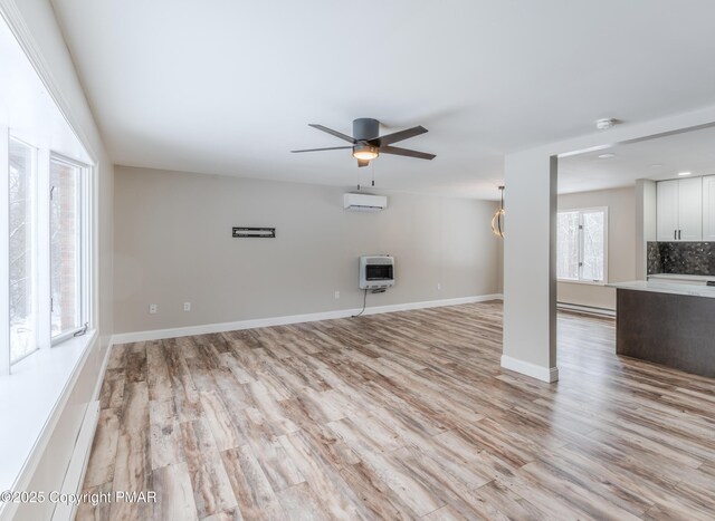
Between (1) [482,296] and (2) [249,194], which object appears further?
(1) [482,296]

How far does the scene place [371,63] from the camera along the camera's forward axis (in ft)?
6.67

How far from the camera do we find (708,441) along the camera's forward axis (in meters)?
2.47

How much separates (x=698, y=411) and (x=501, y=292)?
5807mm

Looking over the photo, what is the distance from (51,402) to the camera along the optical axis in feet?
5.26

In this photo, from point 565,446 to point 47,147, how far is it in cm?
402

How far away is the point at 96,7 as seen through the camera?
158 centimetres

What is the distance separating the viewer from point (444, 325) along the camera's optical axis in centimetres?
599

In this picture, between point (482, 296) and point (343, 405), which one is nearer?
point (343, 405)

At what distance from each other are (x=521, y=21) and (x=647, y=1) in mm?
481

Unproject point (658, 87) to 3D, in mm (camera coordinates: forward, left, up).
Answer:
(2262, -1911, 1099)

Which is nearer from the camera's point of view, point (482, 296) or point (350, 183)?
point (350, 183)

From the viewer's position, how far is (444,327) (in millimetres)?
5836

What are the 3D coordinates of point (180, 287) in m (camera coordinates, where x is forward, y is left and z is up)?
(5.16, 2.56, -0.39)

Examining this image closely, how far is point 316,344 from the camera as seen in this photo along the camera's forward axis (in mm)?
4852

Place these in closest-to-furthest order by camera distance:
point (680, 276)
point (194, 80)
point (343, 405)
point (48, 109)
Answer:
point (48, 109) < point (194, 80) < point (343, 405) < point (680, 276)

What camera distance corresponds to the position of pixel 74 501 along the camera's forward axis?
1.76 m

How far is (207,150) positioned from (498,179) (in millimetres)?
4215

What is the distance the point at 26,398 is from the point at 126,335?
3.62 m

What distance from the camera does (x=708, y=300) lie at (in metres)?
3.69

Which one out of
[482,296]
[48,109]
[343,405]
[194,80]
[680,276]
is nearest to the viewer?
[48,109]

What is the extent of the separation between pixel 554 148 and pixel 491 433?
8.91 feet

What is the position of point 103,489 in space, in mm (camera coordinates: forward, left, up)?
(1977, 1410, -1270)
